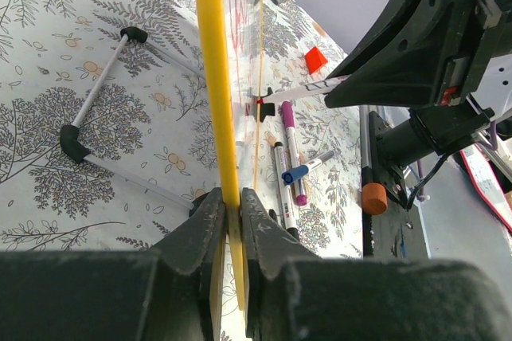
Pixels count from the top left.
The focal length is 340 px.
Is it a move to the right to line the TCP up with the marker near (295, 173)?
Yes.

The marker near (295, 173) — depth? Round it. Reply in plain English.
The distance between the lens and the marker near (295, 173) is 33 centimeters.

